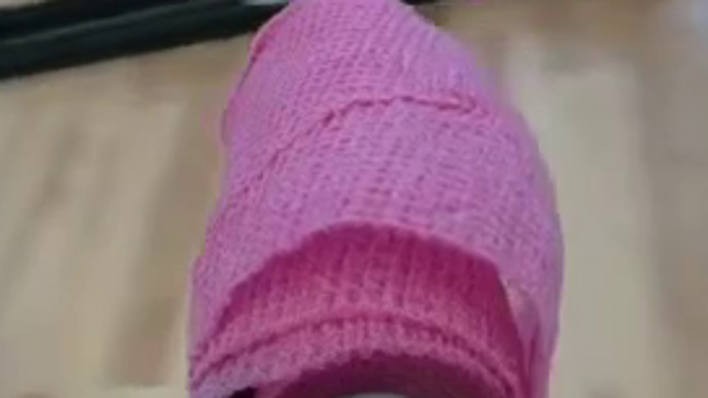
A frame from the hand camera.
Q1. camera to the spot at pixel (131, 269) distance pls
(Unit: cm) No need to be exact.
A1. 48

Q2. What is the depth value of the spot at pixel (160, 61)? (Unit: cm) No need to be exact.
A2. 62

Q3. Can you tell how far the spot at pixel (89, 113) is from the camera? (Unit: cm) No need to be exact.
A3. 60

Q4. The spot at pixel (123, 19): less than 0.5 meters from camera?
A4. No

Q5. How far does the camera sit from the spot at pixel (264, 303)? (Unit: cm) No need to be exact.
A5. 10

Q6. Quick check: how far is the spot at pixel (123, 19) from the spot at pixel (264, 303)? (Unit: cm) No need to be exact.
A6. 59

